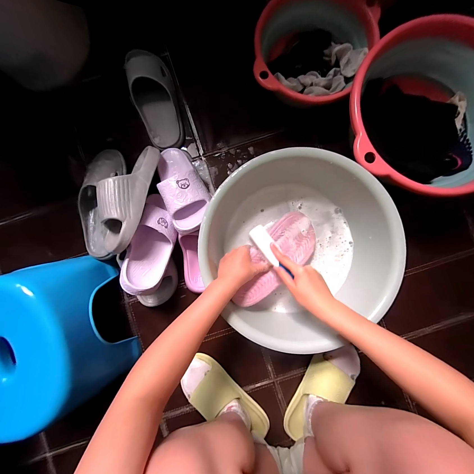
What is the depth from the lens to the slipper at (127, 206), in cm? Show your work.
Edge pixels: (147, 146), (113, 254)
Actual span across the line of sight ≈ 24.6 cm
Apparent span = √((147 − 113)² + (254 − 146)²) = 113 px
Focal length ≈ 210 px
Distance = focal length × actual span / apparent span = 210 × 24.6 / 113 = 45.7 cm
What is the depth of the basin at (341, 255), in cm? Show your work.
Edge pixels: (198, 251), (406, 251)
Actual span across the line of sight ≈ 45.6 cm
Apparent span = 406 − 198 = 208 px
Distance = focal length × actual span / apparent span = 210 × 45.6 / 208 = 46.0 cm
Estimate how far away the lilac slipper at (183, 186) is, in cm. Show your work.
Edge pixels: (164, 150), (199, 228)
Actual span across the line of sight ≈ 19.7 cm
Apparent span = √((199 − 164)² + (228 − 150)²) = 85 px
Distance = focal length × actual span / apparent span = 210 × 19.7 / 85 = 48.7 cm
